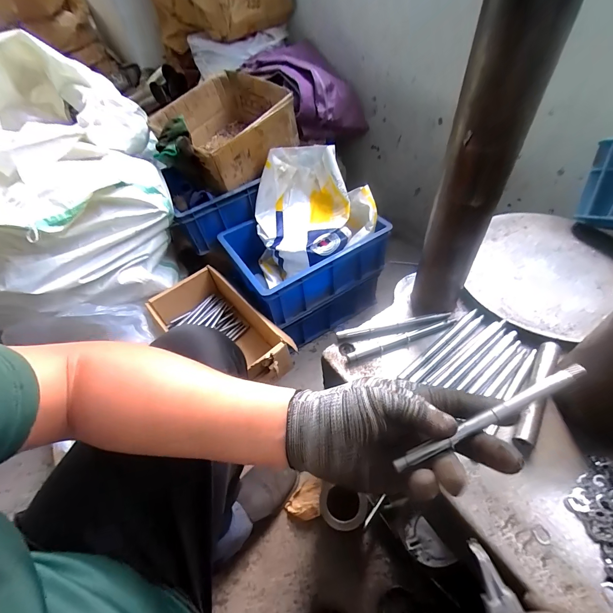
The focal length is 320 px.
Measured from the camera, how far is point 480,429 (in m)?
0.25

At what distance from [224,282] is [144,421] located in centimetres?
60.8

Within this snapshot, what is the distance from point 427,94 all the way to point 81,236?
1037 mm

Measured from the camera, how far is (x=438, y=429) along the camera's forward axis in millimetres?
245

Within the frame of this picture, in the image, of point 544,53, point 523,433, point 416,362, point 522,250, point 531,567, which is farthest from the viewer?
point 522,250

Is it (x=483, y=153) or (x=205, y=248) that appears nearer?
(x=483, y=153)

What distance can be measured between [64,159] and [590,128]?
111.5 cm

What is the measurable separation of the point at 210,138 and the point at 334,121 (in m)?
0.40

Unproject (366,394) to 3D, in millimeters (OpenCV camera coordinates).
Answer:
(48, 70, 257)

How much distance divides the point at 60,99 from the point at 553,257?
113.9cm

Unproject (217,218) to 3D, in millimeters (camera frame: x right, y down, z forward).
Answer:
(-244, -239, 879)

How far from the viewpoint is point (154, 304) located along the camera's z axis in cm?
86.4

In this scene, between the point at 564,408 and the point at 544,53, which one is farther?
the point at 564,408

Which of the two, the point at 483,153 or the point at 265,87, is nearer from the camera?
the point at 483,153

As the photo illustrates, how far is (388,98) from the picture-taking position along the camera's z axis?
1.04m

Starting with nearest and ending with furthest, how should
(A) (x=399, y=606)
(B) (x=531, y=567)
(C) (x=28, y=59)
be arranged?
(B) (x=531, y=567)
(A) (x=399, y=606)
(C) (x=28, y=59)

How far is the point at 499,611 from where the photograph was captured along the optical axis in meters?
0.21

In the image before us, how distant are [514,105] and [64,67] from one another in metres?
0.98

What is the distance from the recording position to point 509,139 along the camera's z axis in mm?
283

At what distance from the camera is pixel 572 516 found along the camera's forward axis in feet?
1.01

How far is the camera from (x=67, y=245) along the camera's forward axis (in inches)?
28.47

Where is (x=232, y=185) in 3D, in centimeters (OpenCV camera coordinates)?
(-19.4, -31.4, 83.9)

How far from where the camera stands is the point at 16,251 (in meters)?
0.71
